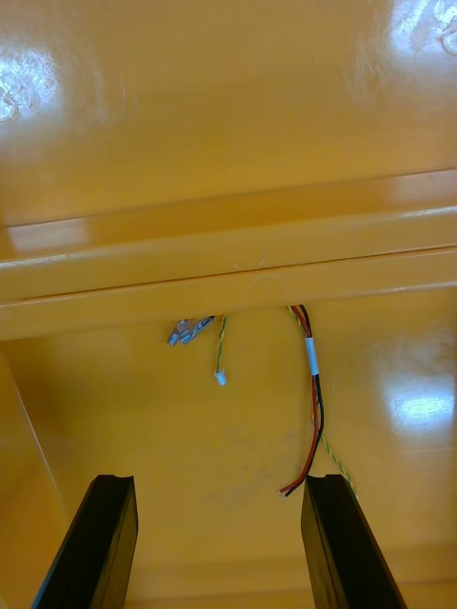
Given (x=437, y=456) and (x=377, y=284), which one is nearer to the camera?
(x=377, y=284)

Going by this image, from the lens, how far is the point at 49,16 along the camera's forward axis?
6.19 inches

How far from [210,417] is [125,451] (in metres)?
0.063

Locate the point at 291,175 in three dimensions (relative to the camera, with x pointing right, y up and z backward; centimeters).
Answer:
(3.4, 6.2, -18.0)

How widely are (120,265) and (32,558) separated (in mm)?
212

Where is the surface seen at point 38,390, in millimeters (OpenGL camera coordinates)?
(-111, -53, -227)

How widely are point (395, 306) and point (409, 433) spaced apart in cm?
9.0

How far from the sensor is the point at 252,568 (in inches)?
11.20

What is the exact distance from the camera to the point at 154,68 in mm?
164

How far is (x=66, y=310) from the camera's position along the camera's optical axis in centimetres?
13.6

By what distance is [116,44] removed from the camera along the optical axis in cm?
16.1

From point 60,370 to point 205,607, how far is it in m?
0.231

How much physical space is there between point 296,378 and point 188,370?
64 mm

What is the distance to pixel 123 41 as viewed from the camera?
16.0 cm

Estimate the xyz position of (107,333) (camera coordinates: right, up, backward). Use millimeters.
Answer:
(-64, -17, -212)

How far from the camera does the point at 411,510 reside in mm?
261

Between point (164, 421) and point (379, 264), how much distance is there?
163mm

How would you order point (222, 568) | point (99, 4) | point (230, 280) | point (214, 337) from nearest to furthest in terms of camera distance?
point (230, 280) → point (99, 4) → point (214, 337) → point (222, 568)

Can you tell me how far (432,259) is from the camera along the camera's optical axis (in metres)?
0.128

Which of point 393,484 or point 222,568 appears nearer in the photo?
point 393,484

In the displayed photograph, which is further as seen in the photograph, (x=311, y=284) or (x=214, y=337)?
(x=214, y=337)

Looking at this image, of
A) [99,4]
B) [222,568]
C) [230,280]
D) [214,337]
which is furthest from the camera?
[222,568]

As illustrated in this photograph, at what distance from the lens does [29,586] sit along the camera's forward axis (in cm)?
22.2
